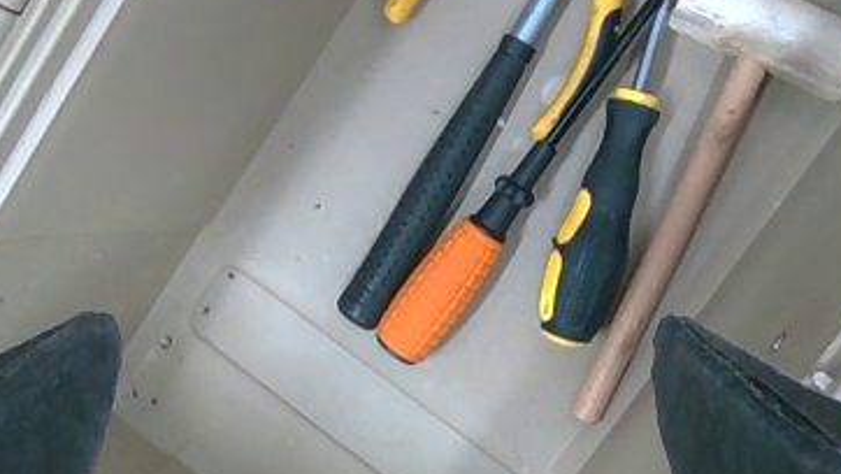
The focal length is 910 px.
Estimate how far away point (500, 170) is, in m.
0.379
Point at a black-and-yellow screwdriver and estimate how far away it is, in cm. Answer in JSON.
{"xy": [579, 286], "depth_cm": 34.8}
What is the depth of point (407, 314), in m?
0.367
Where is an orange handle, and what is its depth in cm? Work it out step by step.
Pixel: (451, 279)
Edges: (396, 353), (484, 231)
Span in the image = sqrt((484 - 396)^2 + (353 - 231)^2) = 150 px
Actual span: about 6.2 cm
Distance = focal length * actual span / span in the image = 910 * 6.2 / 150 = 37.6 cm
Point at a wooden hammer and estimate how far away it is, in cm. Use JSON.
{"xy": [781, 36], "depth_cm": 33.2}
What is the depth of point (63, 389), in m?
0.129
